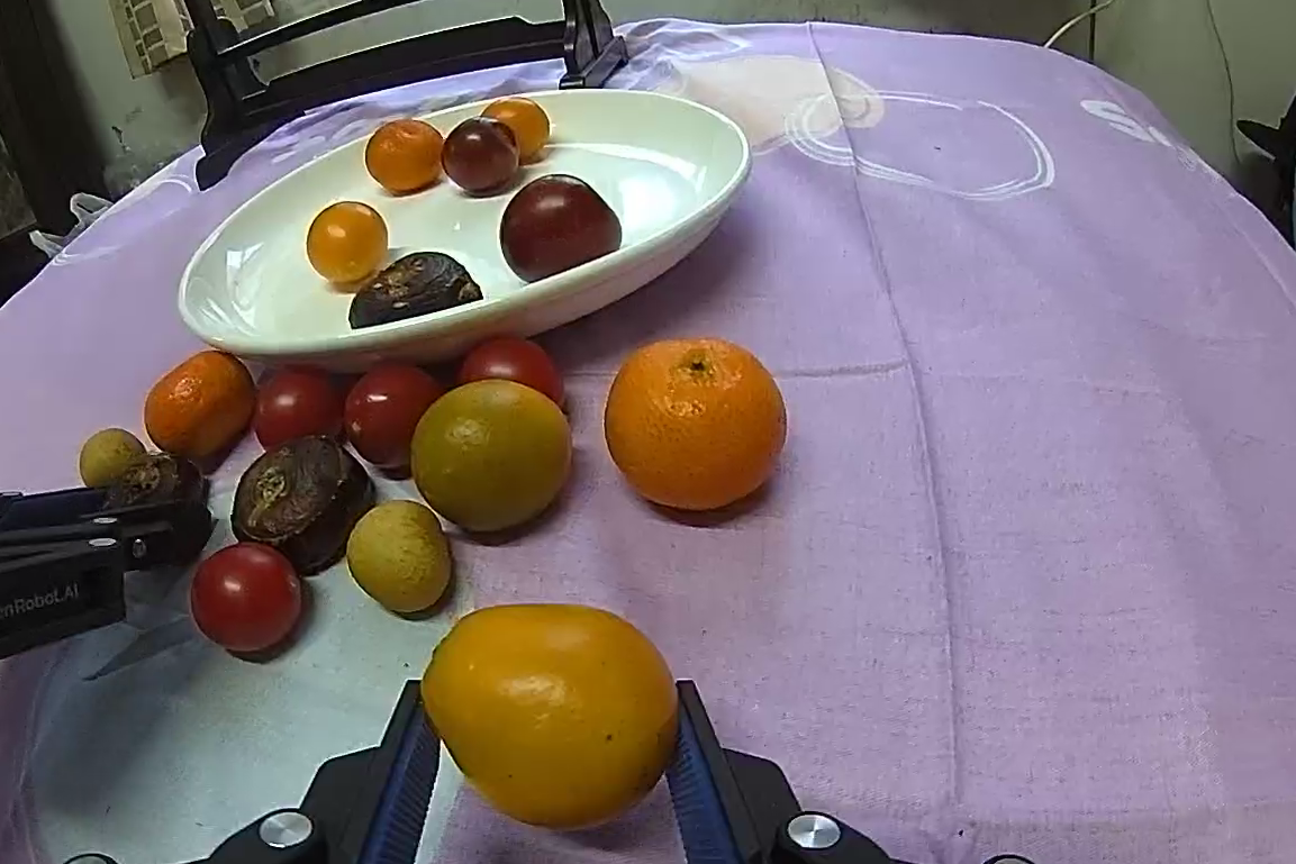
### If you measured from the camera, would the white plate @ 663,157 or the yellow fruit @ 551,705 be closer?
yellow fruit

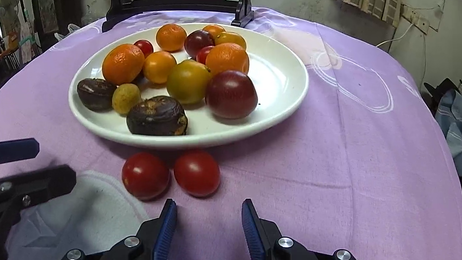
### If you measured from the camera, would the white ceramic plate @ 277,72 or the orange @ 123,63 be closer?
orange

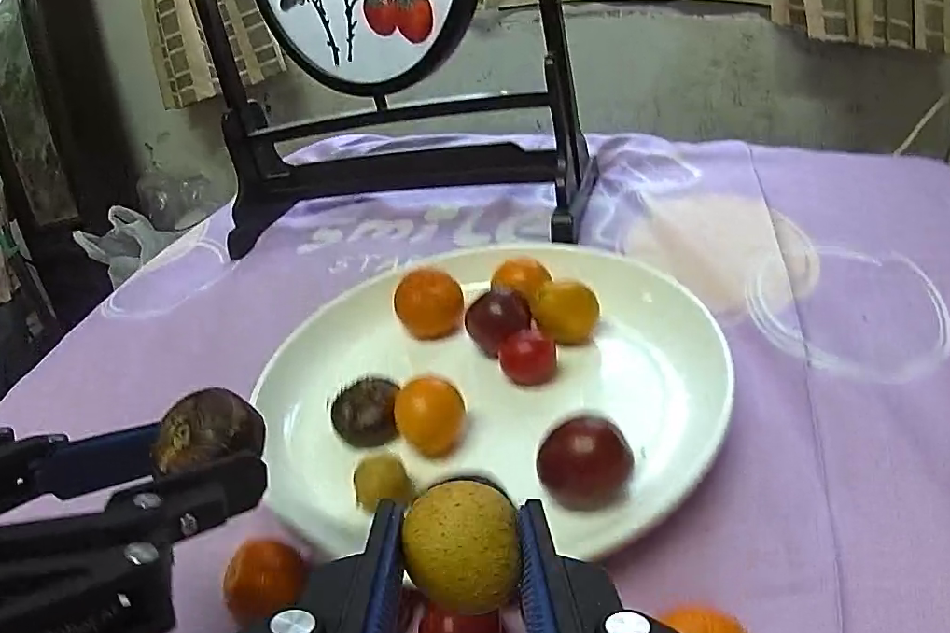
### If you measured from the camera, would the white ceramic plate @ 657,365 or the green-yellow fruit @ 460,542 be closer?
green-yellow fruit

